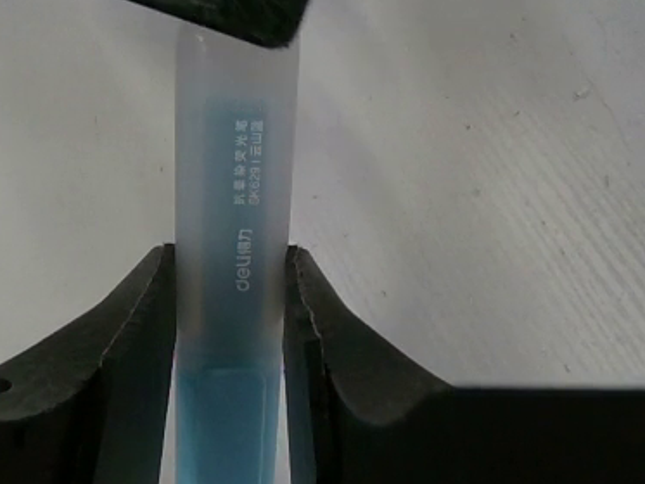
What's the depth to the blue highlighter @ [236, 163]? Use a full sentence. The distance from the camera to the blue highlighter @ [236, 163] is 0.131 m.
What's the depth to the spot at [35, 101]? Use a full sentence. The distance from the camera to the spot at [35, 101] is 0.298 m.
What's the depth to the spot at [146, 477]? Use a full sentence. The distance from the camera to the spot at [146, 477] is 0.103 m.
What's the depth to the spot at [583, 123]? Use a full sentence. The distance from the camera to the spot at [583, 123] is 0.239 m.
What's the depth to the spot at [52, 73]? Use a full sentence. The distance from the camera to the spot at [52, 73] is 0.296 m.
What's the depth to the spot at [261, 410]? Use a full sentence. The distance from the camera to the spot at [261, 410] is 0.148 m.
